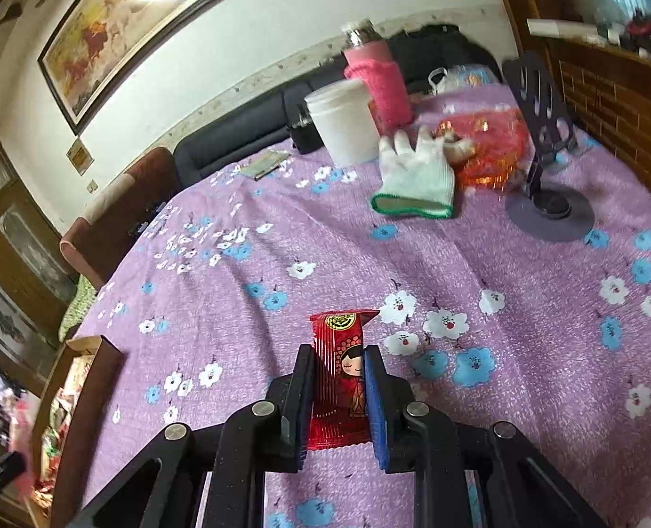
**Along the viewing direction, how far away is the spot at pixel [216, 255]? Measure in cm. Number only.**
33.5

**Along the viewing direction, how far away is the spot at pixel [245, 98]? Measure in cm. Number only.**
147.6

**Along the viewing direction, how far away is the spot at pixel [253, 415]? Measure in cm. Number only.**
7.3

